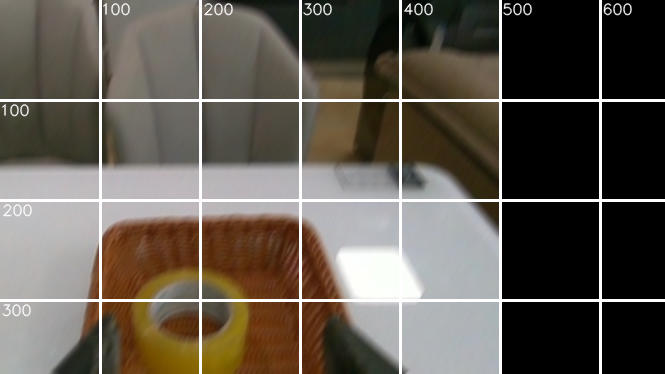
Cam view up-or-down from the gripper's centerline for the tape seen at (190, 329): Down
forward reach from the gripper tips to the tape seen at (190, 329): 0.319 m
